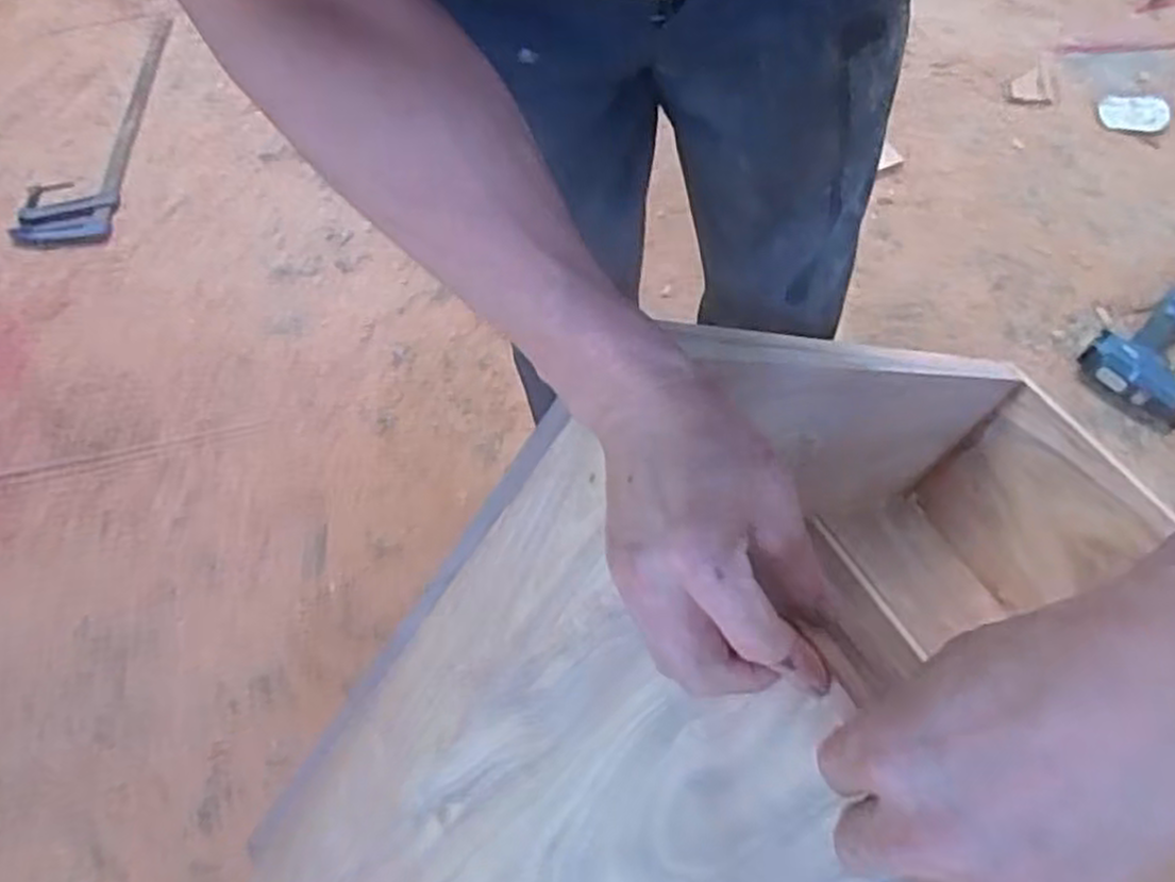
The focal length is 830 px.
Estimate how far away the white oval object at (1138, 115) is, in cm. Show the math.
Edges: (1096, 115), (1171, 115)
Real size ≈ 13.8 cm
Apparent size = 1171 - 1096 = 75 px
Depth = focal length * real size / apparent size = 830 * 13.8 / 75 = 152.7 cm
